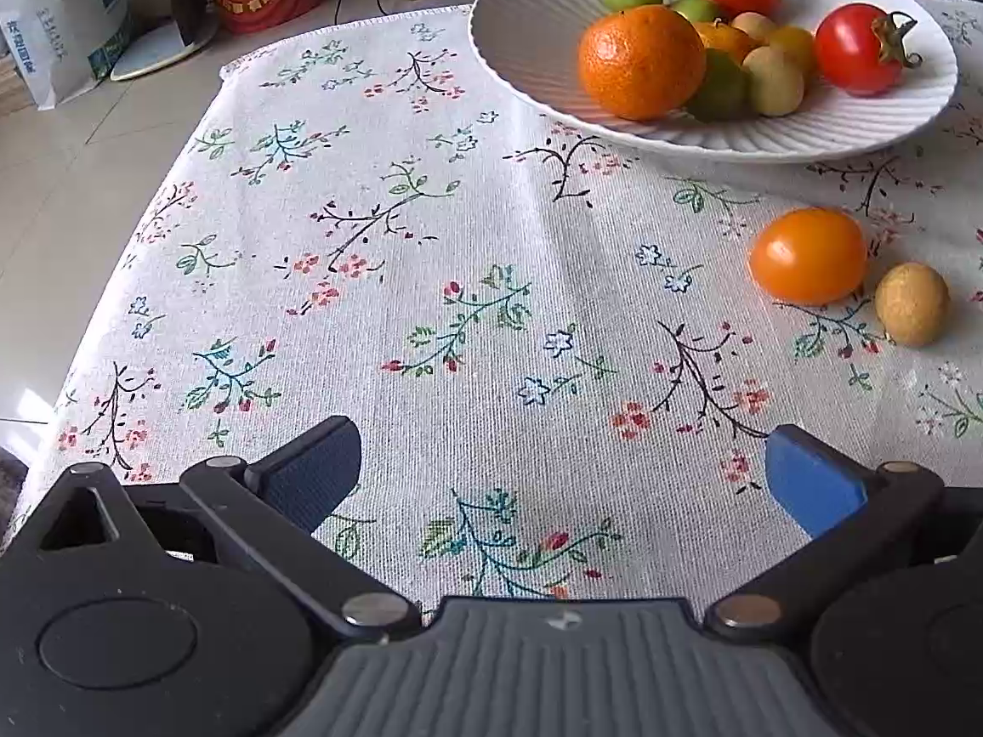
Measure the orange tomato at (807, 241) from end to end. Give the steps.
Real span ≈ 2.9 cm
Opposite edges: (807, 208), (807, 304)
Span in pixels = 304 − 208 = 96 px
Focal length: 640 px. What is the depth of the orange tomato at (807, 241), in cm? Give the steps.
Depth = focal length × real span / span in pixels = 640 × 2.9 / 96 = 19.3 cm
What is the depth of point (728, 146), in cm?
19.3
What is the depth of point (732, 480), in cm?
15.7
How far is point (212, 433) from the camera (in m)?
0.173
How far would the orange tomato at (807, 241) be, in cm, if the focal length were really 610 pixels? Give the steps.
Depth = focal length × real span / span in pixels = 610 × 2.9 / 96 = 18.4 cm
